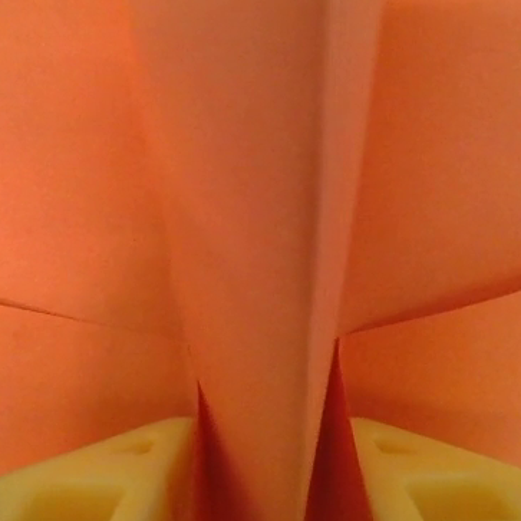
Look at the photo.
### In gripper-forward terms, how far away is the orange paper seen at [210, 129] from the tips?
around 1.4 centimetres

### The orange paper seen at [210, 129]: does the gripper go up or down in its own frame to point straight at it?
up

